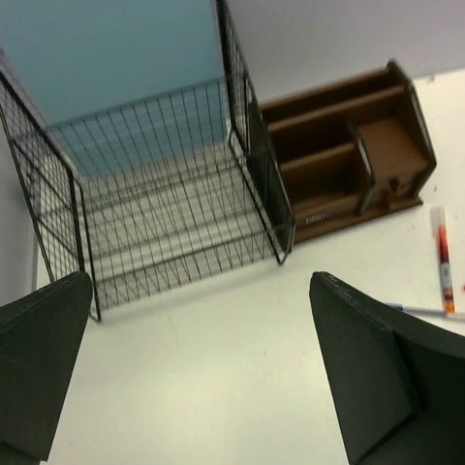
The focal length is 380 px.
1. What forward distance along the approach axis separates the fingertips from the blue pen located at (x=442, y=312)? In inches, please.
~5.0 inches
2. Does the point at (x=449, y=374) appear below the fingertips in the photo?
yes
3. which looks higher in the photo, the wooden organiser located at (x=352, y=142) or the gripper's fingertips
the wooden organiser located at (x=352, y=142)
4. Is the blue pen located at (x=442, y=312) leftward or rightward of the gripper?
right
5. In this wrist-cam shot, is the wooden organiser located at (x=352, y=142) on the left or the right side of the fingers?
right
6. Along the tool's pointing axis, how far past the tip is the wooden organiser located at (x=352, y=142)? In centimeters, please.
~28.0 centimeters
